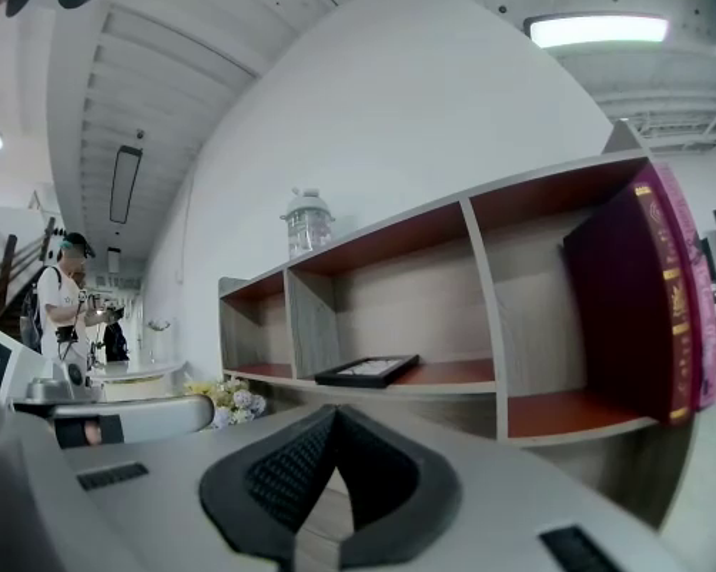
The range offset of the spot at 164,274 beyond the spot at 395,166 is 46 inches.
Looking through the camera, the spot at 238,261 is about 29 inches away.
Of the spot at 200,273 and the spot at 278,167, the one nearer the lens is the spot at 278,167.
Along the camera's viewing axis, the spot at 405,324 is 15 inches out.
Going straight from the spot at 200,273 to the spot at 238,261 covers 19 inches.
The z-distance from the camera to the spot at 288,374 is 15 inches.
